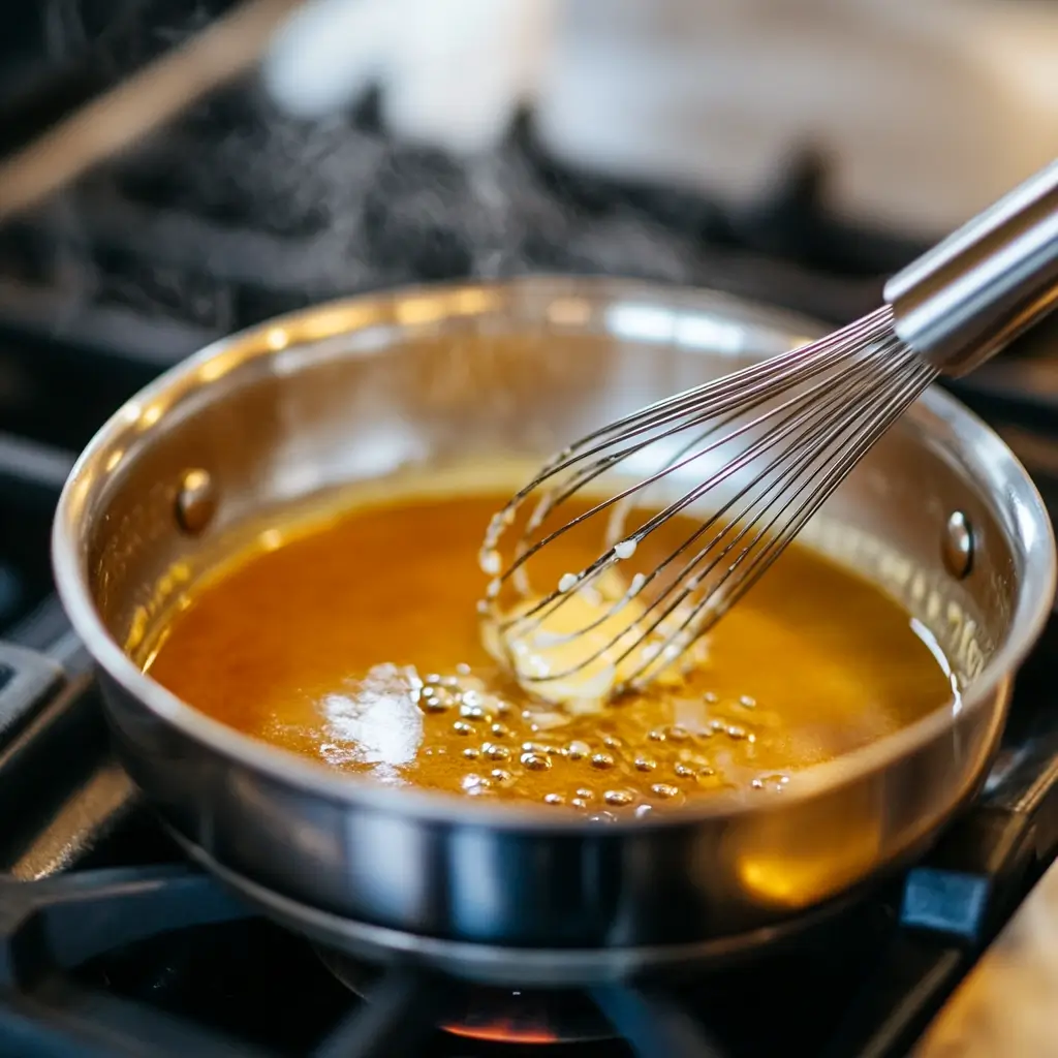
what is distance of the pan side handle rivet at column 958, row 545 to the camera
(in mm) ~495 mm
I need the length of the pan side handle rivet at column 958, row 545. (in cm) ~1.5 cm
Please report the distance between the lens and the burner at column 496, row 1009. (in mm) ~419 mm
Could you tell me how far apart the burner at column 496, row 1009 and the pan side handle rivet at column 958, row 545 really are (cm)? ~15.3 cm
